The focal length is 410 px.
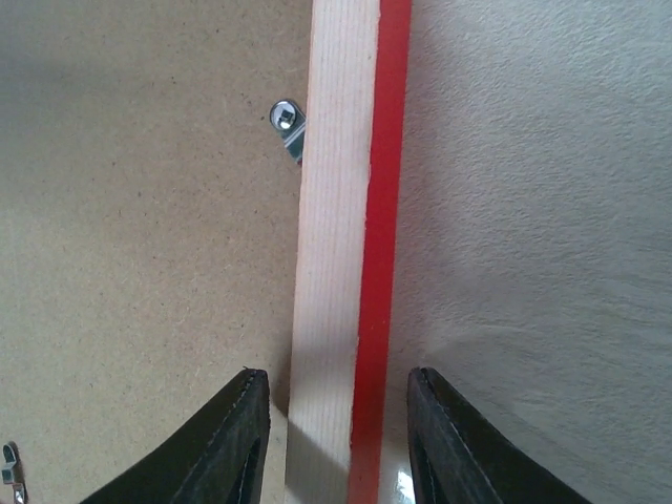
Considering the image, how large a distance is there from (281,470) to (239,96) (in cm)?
9.4

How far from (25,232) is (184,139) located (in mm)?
90

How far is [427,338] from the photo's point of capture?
96mm

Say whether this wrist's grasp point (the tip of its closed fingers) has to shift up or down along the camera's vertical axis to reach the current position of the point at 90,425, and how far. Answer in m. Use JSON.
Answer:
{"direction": "down", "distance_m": 0.030}

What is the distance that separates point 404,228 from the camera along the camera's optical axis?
0.319ft

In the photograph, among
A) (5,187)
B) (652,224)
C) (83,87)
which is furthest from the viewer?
(5,187)

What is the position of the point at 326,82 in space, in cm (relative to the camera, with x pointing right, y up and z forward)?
(-0.2, 3.5, 8.6)

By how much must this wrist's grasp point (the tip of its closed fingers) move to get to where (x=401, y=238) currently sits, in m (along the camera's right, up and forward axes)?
(0.015, 0.036, 0.002)

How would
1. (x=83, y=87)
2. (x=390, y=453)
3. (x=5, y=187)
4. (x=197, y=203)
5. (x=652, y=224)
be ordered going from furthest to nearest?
1. (x=5, y=187)
2. (x=83, y=87)
3. (x=197, y=203)
4. (x=390, y=453)
5. (x=652, y=224)

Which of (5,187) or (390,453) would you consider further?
(5,187)

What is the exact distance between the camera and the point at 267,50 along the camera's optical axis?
0.110 metres

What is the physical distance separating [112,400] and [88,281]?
0.042 metres

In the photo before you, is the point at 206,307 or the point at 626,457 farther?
the point at 206,307

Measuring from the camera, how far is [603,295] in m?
0.081

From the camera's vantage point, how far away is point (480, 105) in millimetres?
90

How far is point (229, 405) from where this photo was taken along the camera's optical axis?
7.3 centimetres

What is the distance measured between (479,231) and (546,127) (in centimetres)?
2.5

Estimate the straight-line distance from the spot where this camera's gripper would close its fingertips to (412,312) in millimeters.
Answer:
25

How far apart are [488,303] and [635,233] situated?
0.031 m

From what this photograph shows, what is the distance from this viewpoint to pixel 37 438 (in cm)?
16.0

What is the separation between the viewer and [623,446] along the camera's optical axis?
80 millimetres

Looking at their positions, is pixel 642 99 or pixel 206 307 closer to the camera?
pixel 642 99

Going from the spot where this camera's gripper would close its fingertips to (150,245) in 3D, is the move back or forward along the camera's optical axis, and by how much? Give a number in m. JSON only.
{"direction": "forward", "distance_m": 0.033}

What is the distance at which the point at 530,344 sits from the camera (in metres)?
0.086

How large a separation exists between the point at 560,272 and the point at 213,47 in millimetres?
108

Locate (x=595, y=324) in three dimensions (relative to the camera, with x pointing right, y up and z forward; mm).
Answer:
(52, -15, 81)

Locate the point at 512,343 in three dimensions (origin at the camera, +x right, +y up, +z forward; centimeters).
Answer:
(3.8, -2.0, 8.8)
